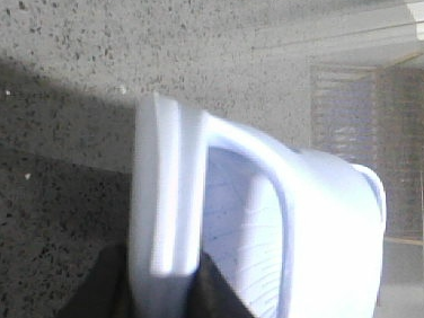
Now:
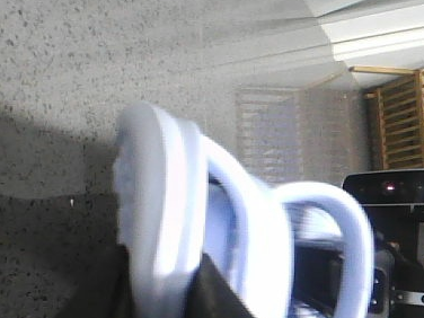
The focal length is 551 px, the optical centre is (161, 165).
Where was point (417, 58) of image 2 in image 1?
out of view
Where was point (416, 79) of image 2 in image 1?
out of view
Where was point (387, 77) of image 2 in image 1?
out of view
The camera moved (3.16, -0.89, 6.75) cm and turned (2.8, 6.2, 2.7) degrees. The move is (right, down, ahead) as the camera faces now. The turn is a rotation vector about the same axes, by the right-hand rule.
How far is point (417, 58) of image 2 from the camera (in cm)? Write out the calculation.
Match in image 1: out of view, so can't triangulate
Depth ≈ 119.2 cm
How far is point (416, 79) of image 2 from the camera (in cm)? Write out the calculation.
Match in image 1: out of view, so can't triangulate
Depth ≈ 132.8 cm
